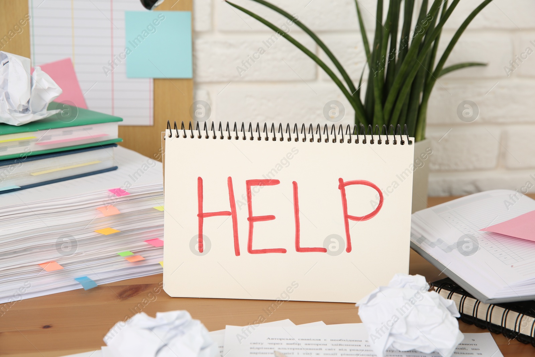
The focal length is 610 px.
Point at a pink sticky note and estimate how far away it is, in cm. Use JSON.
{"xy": [66, 82], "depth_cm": 64.2}
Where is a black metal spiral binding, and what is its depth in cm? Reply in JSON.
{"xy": [294, 133], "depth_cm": 49.3}
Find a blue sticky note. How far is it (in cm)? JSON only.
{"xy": [157, 44], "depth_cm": 65.0}
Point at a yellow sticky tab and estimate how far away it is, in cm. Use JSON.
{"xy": [64, 168], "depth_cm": 52.8}
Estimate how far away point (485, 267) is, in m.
0.455
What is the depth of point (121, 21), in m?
0.642
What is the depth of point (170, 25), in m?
0.647
